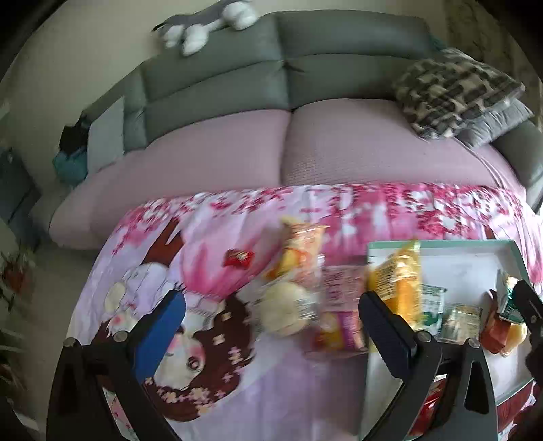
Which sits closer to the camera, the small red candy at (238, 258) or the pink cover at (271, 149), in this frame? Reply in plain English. The small red candy is nearer the lens.
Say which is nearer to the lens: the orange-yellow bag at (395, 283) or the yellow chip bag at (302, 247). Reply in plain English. Pretty sure it's the orange-yellow bag.
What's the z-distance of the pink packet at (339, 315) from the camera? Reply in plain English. The depth is 18 cm.
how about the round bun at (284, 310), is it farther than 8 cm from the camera Yes
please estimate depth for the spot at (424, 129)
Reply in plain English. It's about 37 cm away.
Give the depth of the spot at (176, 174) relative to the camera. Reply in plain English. Around 53 cm.
